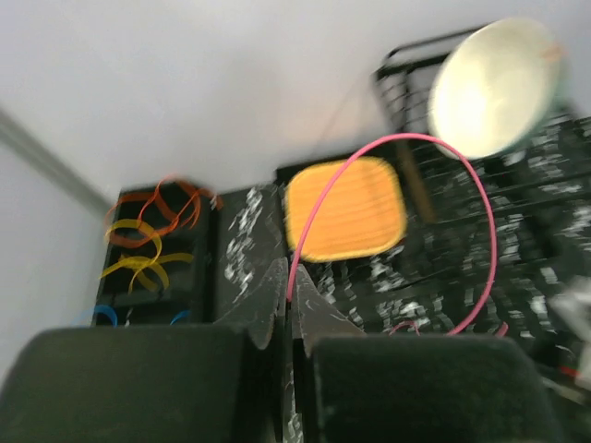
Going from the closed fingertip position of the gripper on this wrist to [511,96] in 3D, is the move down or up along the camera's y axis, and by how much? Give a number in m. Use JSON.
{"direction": "up", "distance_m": 0.168}

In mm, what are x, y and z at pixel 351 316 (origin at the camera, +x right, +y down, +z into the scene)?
(91, 153, 602)

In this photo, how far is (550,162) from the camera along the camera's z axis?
66.9 centimetres

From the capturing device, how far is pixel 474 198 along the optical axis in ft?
2.177

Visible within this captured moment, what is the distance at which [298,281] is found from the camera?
0.117 m

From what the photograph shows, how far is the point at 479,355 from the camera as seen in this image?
32mm

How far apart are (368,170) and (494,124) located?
0.866ft

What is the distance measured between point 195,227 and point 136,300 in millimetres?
168

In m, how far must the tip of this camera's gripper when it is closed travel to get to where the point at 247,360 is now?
0.109

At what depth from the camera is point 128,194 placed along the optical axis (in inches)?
28.93

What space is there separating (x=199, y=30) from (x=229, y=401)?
536 millimetres

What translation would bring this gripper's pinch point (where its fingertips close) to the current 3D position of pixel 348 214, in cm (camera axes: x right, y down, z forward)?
(9.4, -3.8, 49.6)

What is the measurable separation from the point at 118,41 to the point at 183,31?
0.089 meters

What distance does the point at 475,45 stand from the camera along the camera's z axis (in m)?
0.437

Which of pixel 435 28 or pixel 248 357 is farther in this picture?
pixel 435 28

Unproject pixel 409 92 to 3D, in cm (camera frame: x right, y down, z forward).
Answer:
(17.5, -20.6, 55.8)

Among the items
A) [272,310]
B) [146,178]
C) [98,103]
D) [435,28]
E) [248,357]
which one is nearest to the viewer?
[248,357]

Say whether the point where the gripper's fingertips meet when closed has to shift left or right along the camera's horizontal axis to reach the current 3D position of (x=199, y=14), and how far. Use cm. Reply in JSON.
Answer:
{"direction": "left", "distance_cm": 12.3}

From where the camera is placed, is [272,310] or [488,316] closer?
[272,310]

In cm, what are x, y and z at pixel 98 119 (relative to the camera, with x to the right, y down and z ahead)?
(-32.3, -17.2, 58.1)

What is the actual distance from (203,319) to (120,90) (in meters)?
0.397

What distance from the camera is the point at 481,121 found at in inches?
17.64

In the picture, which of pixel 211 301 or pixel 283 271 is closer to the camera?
pixel 283 271

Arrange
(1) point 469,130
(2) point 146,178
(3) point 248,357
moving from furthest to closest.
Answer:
(2) point 146,178 → (1) point 469,130 → (3) point 248,357

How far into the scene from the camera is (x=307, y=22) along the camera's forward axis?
0.483m

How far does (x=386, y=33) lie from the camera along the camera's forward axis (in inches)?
20.05

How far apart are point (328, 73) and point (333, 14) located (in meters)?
0.091
